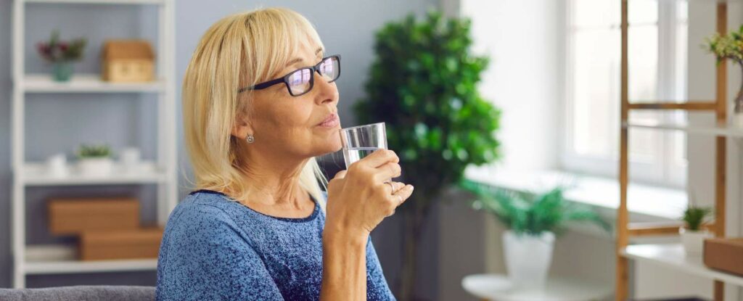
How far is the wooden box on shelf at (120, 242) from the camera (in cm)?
347.1
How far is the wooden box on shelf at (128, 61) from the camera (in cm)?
356.1
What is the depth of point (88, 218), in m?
3.529
